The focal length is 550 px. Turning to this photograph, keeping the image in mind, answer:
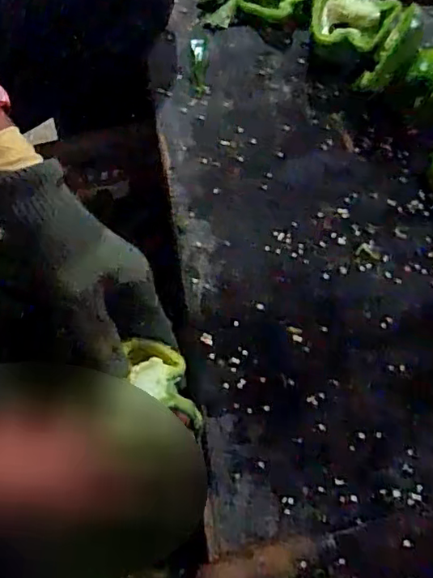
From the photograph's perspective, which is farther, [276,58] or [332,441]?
[276,58]

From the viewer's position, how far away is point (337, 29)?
19.18 inches

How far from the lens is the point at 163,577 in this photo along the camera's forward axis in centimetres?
65.6

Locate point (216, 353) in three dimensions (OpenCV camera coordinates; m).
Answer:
(-0.004, 0.048, 0.452)

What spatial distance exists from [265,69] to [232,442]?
0.332m

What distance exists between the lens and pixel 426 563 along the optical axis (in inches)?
18.02

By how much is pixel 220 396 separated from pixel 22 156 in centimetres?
23.9

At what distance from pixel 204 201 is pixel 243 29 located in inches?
7.05

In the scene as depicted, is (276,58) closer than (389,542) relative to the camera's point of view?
No

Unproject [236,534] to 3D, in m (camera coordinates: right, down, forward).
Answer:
(0.010, 0.174, 0.431)

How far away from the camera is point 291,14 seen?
512 mm

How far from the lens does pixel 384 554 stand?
1.478ft

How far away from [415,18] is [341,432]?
0.356m

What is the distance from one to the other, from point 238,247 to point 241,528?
0.700ft

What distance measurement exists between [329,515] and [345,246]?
0.211 m

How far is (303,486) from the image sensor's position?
0.451m

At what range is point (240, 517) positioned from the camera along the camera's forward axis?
43.6cm

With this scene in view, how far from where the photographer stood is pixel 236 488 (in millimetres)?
439

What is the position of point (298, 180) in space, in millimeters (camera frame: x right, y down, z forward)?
(70, -101, 496)

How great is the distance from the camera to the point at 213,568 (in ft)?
1.330
